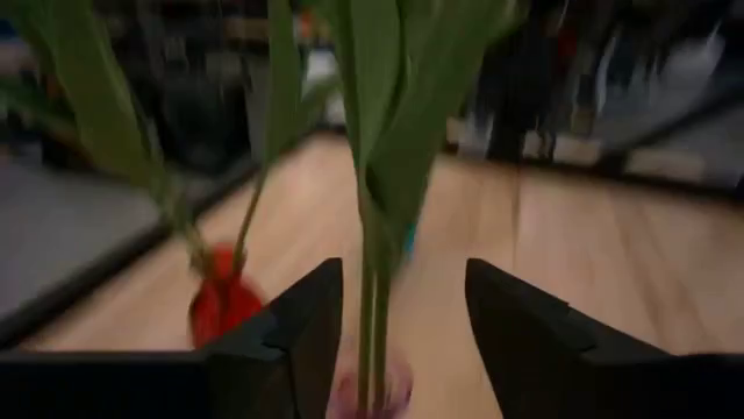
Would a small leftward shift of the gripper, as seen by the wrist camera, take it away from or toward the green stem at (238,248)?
Toward.
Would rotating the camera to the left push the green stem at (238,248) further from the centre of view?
No.
